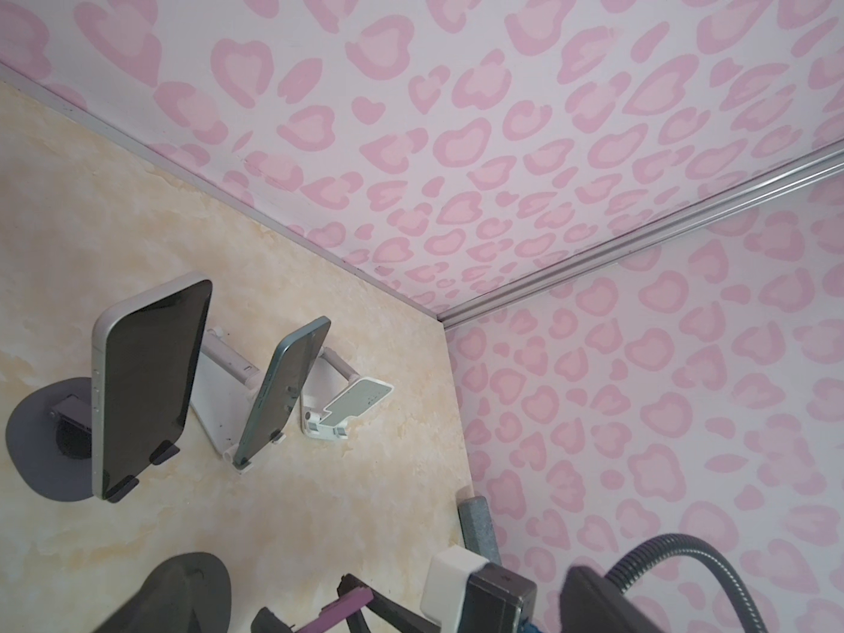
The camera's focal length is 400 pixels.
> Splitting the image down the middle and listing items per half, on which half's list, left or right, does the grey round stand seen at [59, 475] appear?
Left
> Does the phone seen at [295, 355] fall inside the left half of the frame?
Yes
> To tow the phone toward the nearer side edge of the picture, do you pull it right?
No
